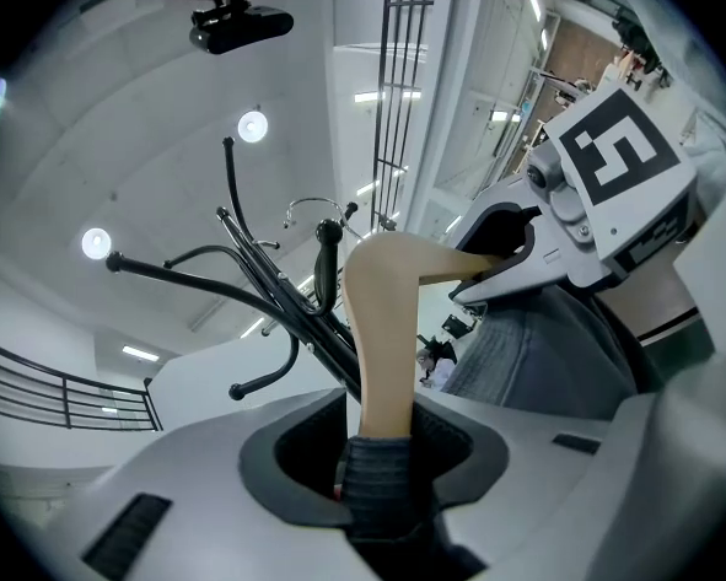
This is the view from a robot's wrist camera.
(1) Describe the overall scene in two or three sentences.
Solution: A wooden clothes hanger with dark fabric on it is held near the gripper, with a black coat stand with curved hooks rising behind it. Another gripper with a black and white marker is at the upper right, by some dark cloth. The setting is a large white indoor space with ceiling lights and black railings.
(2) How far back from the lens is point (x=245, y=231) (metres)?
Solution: approximately 0.29 m
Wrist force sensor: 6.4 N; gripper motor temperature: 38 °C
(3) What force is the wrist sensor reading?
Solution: 6.4 N
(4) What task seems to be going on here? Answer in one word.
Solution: Hanging
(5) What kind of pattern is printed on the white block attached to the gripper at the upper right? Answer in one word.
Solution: Marker
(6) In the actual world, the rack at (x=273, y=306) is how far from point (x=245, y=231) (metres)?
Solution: approximately 0.17 m
